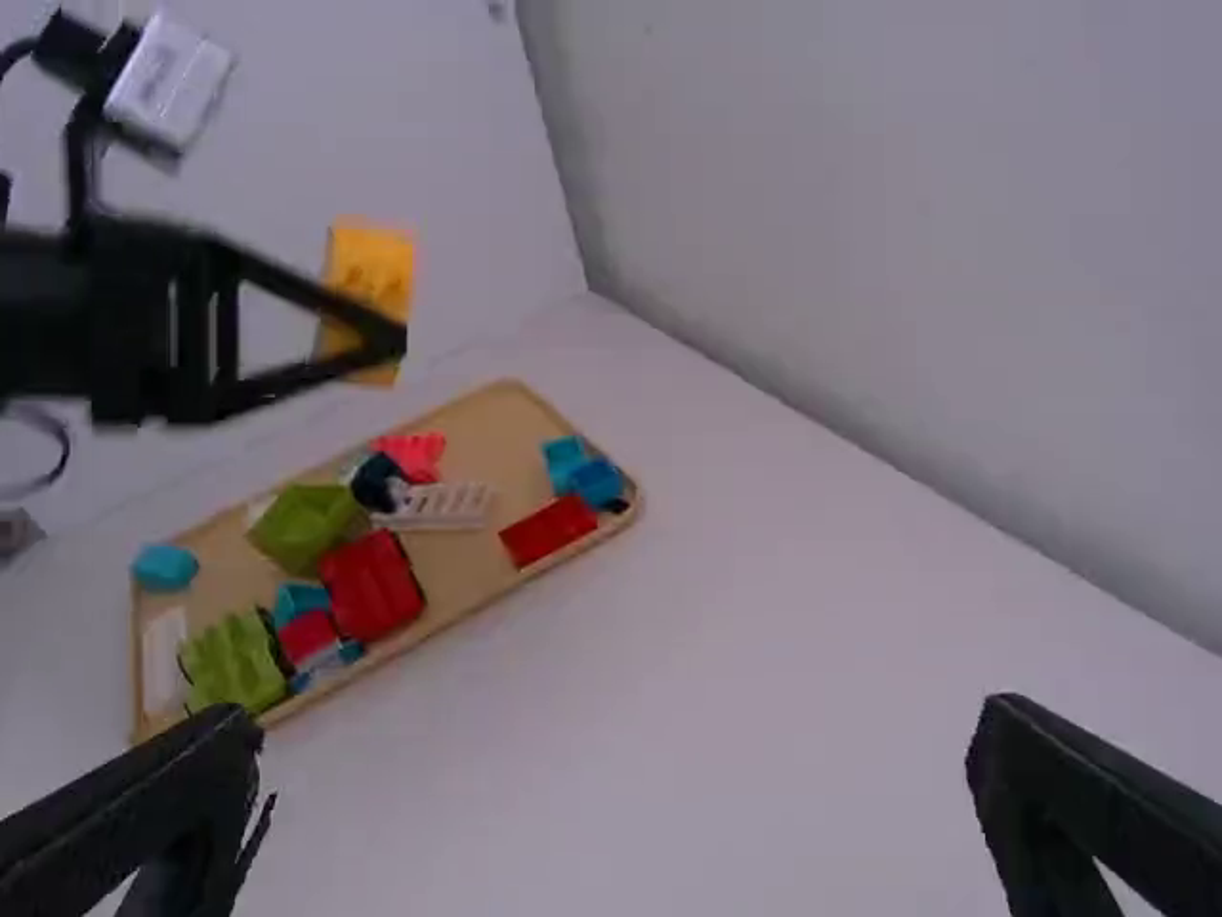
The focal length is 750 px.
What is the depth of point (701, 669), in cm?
44.0
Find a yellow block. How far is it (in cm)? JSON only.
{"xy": [371, 258], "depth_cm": 27.2}
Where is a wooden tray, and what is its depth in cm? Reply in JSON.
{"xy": [493, 428], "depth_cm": 69.4}
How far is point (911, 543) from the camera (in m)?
0.484
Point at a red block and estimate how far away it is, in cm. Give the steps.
Pixel: (566, 520)
Endpoints: (510, 551), (586, 508)
Span in pixels = √((586 - 510)² + (551 - 508)²) = 87 px
Actual span ≈ 6.3 cm
Depth = focal length · actual span / span in pixels = 750 · 6.3 / 87 = 54.3 cm
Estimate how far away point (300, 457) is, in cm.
73.9
